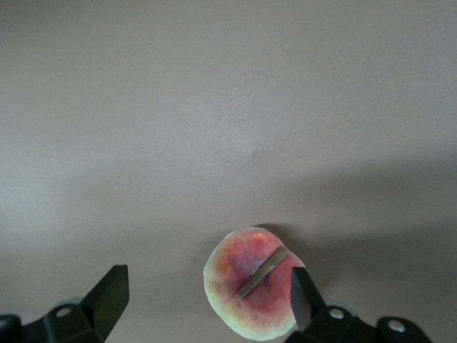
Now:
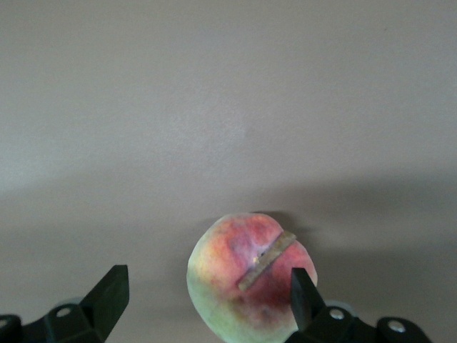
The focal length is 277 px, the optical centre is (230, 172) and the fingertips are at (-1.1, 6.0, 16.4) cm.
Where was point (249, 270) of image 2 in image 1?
[246, 282]
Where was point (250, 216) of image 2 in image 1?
[252, 232]
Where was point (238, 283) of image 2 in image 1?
[237, 293]
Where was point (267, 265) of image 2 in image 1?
[261, 278]
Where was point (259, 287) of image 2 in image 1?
[254, 296]
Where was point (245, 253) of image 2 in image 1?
[244, 267]
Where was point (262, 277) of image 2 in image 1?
[257, 288]
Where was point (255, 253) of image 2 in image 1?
[253, 267]
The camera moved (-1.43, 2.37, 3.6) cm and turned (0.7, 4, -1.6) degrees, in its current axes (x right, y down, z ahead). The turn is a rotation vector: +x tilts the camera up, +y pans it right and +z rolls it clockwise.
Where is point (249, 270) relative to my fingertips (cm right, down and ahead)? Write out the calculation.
Match in image 1: (246, 282)
Lens distortion: small
Corrected for the turn = (246, 282) rotated by (-0.7, -4, 1.6) degrees = (224, 286)
Shift in x = 224 - 249 = -25 px
Pixels from centre = 224 - 230 = -6 px
Depth = (focal length * move right - pixels from centre * move ahead) / shift = (277 * (-1.43) - (-6) * 3.6) / (-25) = (-396.11 - (-21.6)) / (-25) = -374.51 / (-25) = 15.0 cm
Right of the camera = (x - centre x) * depth / focal length = (249 - 230) * 15.0 / 277 = 1.0 cm
Down from the camera = (y - centre y) * depth / focal length = (270 - 172) * 15.0 / 277 = 5.3 cm
From the fingertips = (right, down, depth) - fingertips = (1.0, 5.3, 15.0) - (-1.1, 6.0, 16.4) = (2.1, -0.7, -1.4) cm
Between the fingers? maybe
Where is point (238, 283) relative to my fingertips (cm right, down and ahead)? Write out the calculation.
Match in image 1: (237, 293)
Lens distortion: small
Corrected for the turn = (237, 293) rotated by (-0.7, -4, 1.6) degrees = (214, 297)
Shift in x = 214 - 238 = -24 px
Pixels from centre = 214 - 230 = -16 px
Depth = (focal length * move right - pixels from centre * move ahead) / shift = (277 * (-1.43) - (-16) * 3.6) / (-24) = (-396.11 - (-57.6)) / (-24) = -338.51 / (-24) = 14.1 cm
Right of the camera = (x - centre x) * depth / focal length = (238 - 230) * 14.1 / 277 = 0.4 cm
Down from the camera = (y - centre y) * depth / focal length = (283 - 172) * 14.1 / 277 = 5.7 cm
From the fingertips = (right, down, depth) - fingertips = (0.4, 5.7, 14.1) - (-1.1, 6.0, 16.4) = (1.5, -0.3, -2.3) cm
Between the fingers? yes
